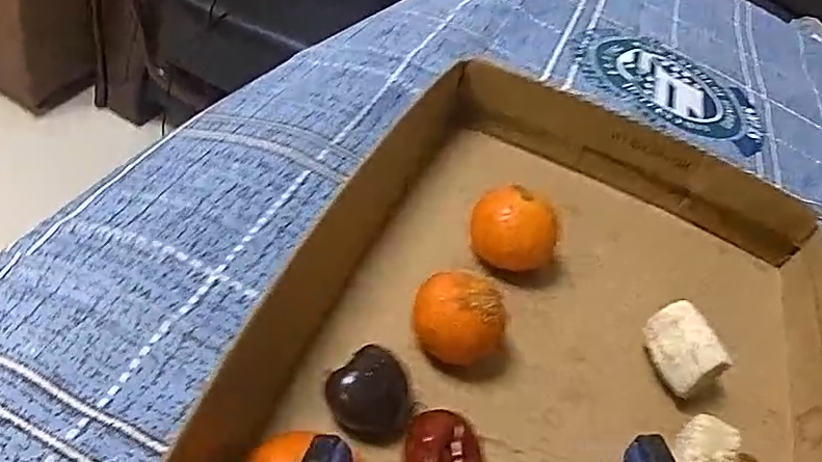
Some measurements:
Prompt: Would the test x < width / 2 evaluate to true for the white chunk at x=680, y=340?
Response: No

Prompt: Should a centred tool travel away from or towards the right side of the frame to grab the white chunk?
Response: Towards

